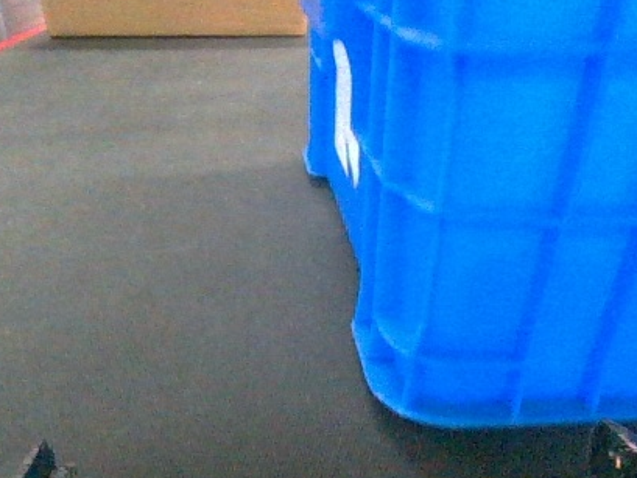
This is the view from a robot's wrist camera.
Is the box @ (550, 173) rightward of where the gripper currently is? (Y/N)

Y

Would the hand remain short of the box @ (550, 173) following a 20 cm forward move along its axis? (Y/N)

N

